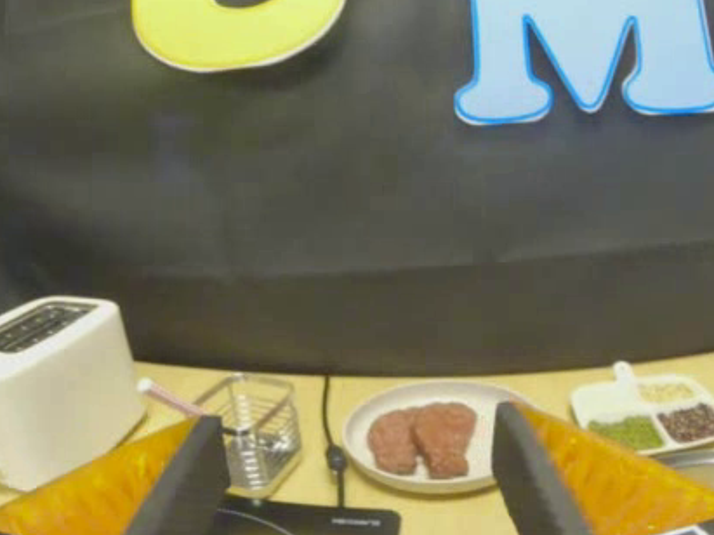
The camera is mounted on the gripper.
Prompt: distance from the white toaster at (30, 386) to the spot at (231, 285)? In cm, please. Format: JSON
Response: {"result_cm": 35}

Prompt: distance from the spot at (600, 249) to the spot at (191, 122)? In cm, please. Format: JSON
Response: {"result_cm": 57}

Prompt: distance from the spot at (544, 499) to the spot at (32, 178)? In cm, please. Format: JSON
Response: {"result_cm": 84}

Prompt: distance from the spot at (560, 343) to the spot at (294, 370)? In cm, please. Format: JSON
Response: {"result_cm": 37}

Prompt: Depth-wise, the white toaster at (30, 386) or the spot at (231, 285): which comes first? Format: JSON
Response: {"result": "white toaster at (30, 386)"}

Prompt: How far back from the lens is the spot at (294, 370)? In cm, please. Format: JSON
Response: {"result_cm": 78}

